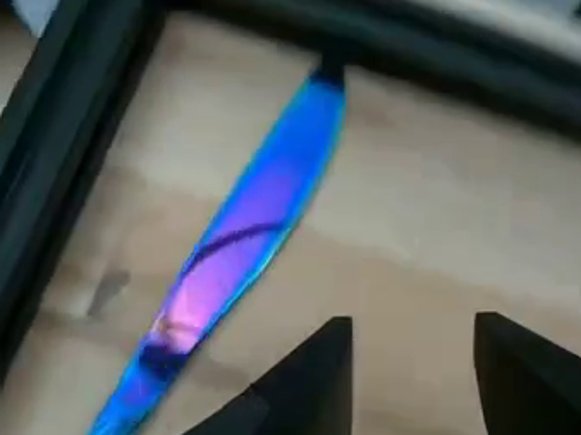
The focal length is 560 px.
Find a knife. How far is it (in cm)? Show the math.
Location: (231, 255)
Edges: (193, 251), (250, 287)
Size in pixels = √((250 - 193)² + (287 - 251)²) = 67 px
Physical size ≈ 1.9 cm
Distance = focal length · physical size / size in pixels = 560 · 1.9 / 67 = 15.9 cm
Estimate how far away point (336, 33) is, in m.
0.16
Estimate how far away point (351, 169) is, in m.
0.17
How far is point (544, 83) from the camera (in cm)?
16.2
